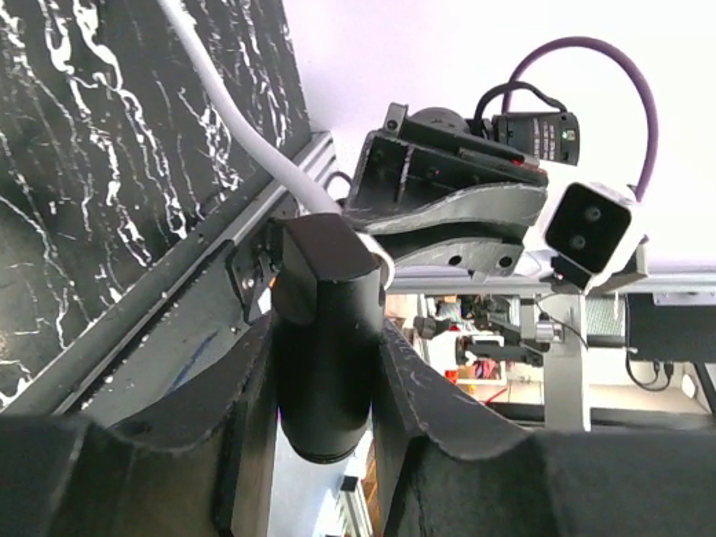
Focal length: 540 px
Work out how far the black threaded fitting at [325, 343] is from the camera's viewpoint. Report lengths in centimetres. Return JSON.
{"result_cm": 11.0}

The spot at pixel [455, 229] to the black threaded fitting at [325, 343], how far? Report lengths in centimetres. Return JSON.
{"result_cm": 19.0}

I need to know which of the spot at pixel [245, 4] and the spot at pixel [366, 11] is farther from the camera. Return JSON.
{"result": "spot at pixel [366, 11]"}

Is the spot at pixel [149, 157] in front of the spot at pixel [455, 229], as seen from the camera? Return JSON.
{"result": false}

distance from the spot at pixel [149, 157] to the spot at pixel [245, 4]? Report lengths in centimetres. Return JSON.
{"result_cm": 28.6}

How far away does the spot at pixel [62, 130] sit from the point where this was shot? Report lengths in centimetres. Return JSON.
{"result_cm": 36.5}

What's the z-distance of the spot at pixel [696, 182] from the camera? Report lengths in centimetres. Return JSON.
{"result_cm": 81.8}

